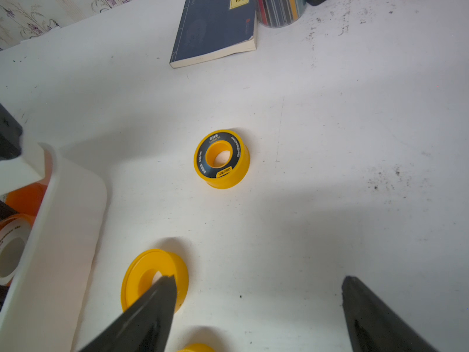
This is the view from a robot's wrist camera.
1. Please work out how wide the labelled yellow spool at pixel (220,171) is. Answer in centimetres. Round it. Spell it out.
six centimetres
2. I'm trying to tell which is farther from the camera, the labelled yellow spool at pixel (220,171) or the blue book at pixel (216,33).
the blue book
